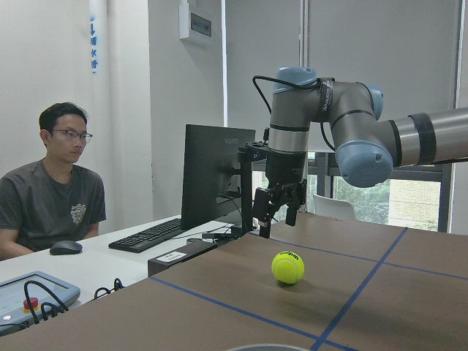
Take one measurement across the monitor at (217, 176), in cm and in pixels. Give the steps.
True span ~ 31.4 cm
Opposite edges: (215, 219), (220, 127)
Apparent span = sqrt((220 - 215)**2 + (219 - 127)**2) = 92 px
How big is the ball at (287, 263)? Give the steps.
True span ~ 6.3 cm
Opposite edges: (287, 251), (287, 283)
Apparent span = 283 - 251 = 32 px
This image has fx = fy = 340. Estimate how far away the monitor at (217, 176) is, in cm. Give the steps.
Distance = focal length * true span / apparent span = 340 * 31.4 / 92 = 116.0 cm
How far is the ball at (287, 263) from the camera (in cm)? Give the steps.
Distance = focal length * true span / apparent span = 340 * 6.3 / 32 = 66.9 cm
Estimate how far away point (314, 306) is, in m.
0.622
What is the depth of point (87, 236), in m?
1.617
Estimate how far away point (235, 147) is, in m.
1.244
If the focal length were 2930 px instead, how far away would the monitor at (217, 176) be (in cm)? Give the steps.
Distance = focal length * true span / apparent span = 2930 * 31.4 / 92 = 1000.0 cm
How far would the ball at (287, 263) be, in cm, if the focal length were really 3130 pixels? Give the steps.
Distance = focal length * true span / apparent span = 3130 * 6.3 / 32 = 616.2 cm
